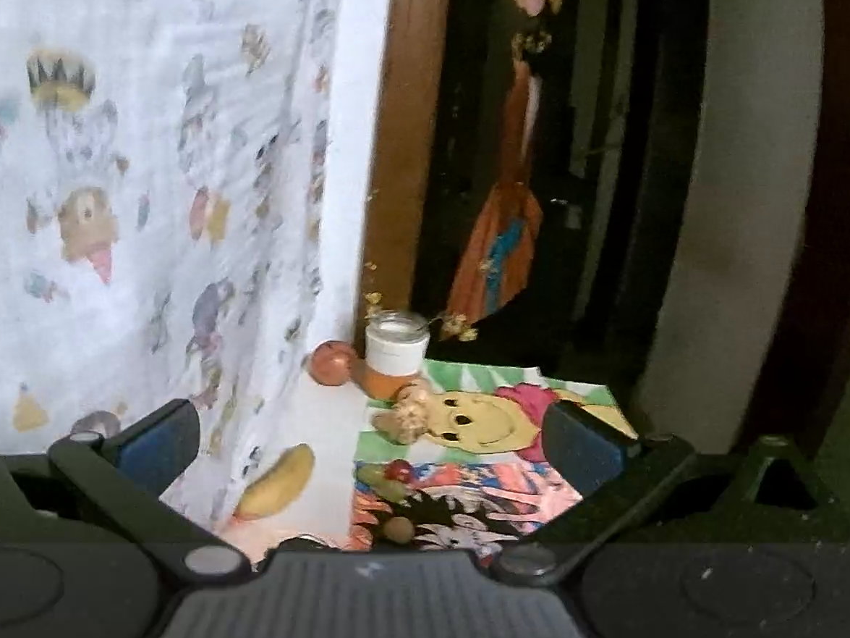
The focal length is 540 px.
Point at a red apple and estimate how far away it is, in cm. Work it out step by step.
Position in the image: (330, 363)
Opposite edges: (331, 340), (331, 386)
Size in pixels = 386 - 340 = 46 px
True size ≈ 6.3 cm
Depth = focal length · true size / size in pixels = 540 · 6.3 / 46 = 74.0 cm
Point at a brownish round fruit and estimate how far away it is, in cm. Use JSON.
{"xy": [398, 530], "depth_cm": 46.2}
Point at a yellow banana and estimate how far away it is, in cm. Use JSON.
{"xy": [276, 483], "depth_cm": 49.2}
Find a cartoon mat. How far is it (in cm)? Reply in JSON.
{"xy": [503, 425], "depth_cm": 68.1}
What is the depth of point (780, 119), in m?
1.033
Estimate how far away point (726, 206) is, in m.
1.327
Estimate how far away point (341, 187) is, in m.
0.741
